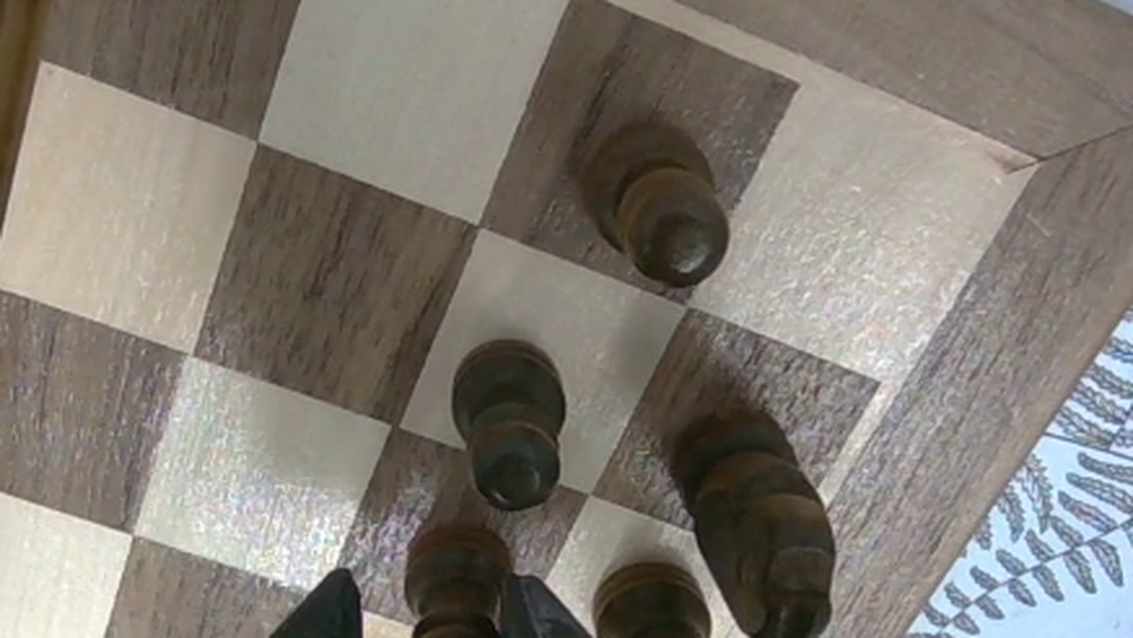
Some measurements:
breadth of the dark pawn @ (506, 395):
1.3 cm
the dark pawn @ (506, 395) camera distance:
14.5 cm
